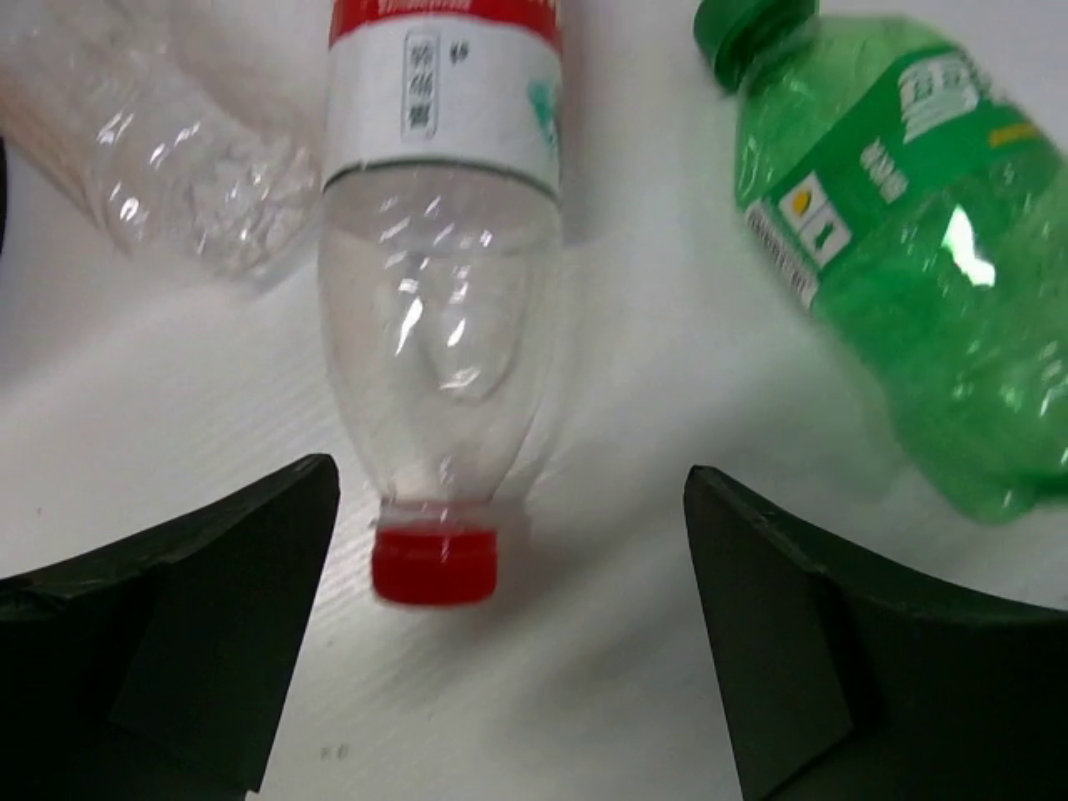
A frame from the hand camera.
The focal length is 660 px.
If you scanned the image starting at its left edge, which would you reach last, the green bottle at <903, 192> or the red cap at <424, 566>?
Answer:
The green bottle.
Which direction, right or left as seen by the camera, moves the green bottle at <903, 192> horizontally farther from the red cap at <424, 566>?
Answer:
Right.
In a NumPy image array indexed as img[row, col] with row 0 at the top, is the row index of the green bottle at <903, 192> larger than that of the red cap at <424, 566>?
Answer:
No.
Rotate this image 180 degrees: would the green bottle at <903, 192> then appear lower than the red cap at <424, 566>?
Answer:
Yes.
